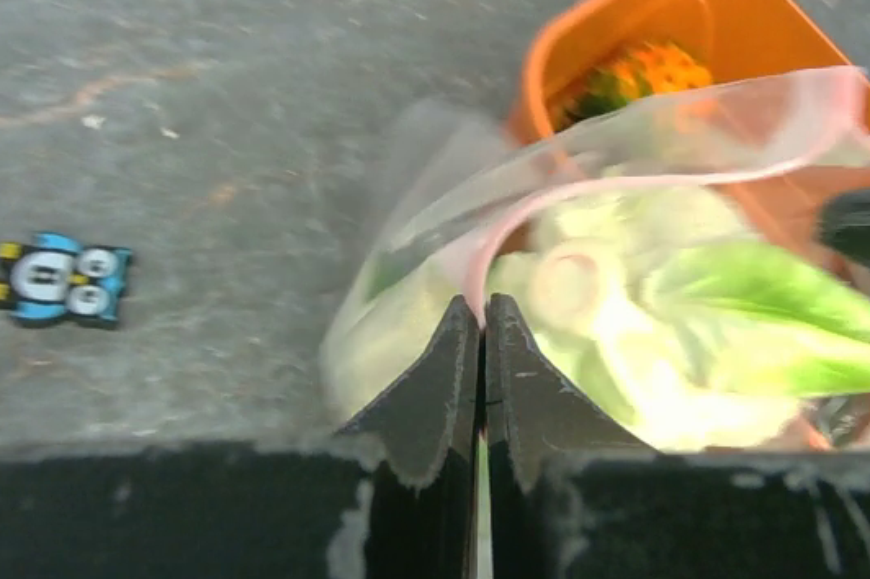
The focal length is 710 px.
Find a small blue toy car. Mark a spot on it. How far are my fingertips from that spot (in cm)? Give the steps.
Where the fingertips would meet: pixel (484, 313), depth ~ 14.9 cm
Small blue toy car: pixel (61, 283), depth ~ 40.3 cm
Forward = object depth - fingertip depth = 40.3 - 14.9 = 25.4 cm
Right of the fingertips ~ -24.7 cm
Down from the fingertips ~ 1.5 cm
Distance = sqrt(forward**2 + right**2 + down**2) = sqrt(25.4**2 + (-24.7)**2 + 1.5**2) = 35.5 cm
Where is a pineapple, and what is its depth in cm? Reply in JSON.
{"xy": [653, 67], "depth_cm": 51.9}
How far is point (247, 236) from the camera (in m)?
0.47
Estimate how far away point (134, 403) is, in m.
0.41
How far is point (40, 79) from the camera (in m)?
0.46
